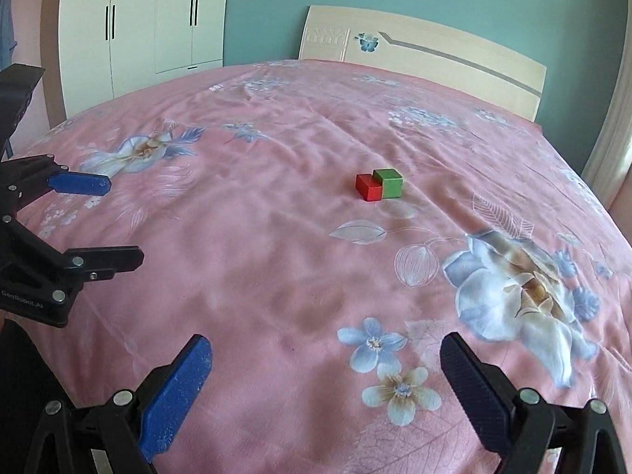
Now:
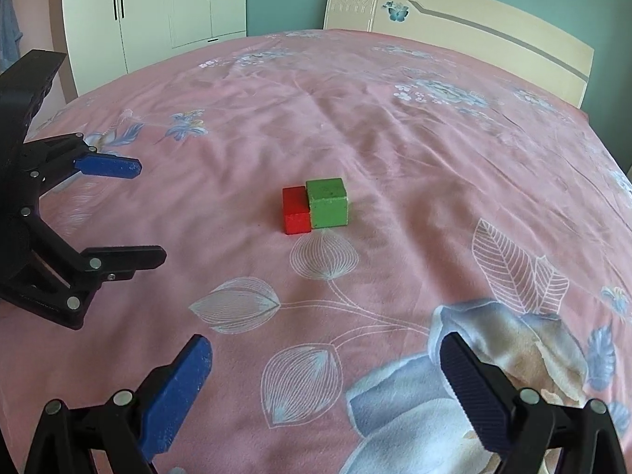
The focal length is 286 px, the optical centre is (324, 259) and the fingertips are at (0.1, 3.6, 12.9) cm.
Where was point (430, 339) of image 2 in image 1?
[469, 244]
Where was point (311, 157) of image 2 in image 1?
[360, 159]
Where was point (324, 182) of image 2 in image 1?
[384, 170]
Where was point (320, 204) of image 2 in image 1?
[388, 182]
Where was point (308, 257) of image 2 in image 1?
[388, 210]
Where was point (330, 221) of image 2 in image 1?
[391, 194]
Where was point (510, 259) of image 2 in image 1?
[496, 213]
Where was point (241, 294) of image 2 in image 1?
[360, 227]
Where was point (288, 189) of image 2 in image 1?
[361, 175]
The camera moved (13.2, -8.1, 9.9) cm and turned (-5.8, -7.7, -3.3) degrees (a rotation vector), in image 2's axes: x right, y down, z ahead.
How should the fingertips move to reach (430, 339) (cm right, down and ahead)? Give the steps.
Same point in image 1: (469, 244)
Lens distortion: large, but it has little effect on this depth
With the camera's turn undone = (469, 244) rotated by (5.8, 7.7, 3.3) degrees = (525, 223)
Shift in y = 223 - 339 = -116 px
Pixels from centre = 223 - 259 = -36 px
Depth = (focal length · move down - pixels from centre · move ahead) / shift = (286 · (-8.1) - (-36) · 9.9) / (-116) = (-2316.6 - (-356.4)) / (-116) = -1960.2 / (-116) = 16.9 cm
Right of the camera ≈ 6.8 cm
Down from the camera ≈ 5.1 cm
Offset = (right, down, depth) - fingertips = (6.8, 5.1, 16.9) - (0.1, 3.6, 12.9) = (6.7, 1.5, 4.0) cm
If I closed now, would that point be between the fingertips? no
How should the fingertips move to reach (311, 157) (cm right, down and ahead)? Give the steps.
Same point in image 1: (360, 159)
Lens distortion: small
With the camera's turn undone = (360, 159) rotated by (5.8, 7.7, 3.3) degrees = (409, 125)
Shift in x = 409 - 311 = 98 px
Pixels from centre = 409 - 324 = 85 px
Depth = (focal length · move right - pixels from centre · move ahead) / shift = (286 · 13.2 - 85 · 9.9) / 98 = (3775.2 - 841.5) / 98 = 2933.7 / 98 = 29.9 cm
Right of the camera ≈ -1.4 cm
Down from the camera ≈ -11.2 cm
Offset = (right, down, depth) - fingertips = (-1.4, -11.2, 29.9) - (0.1, 3.6, 12.9) = (-1.5, -14.8, 17.0) cm
If I closed now, would that point be between the fingertips? no
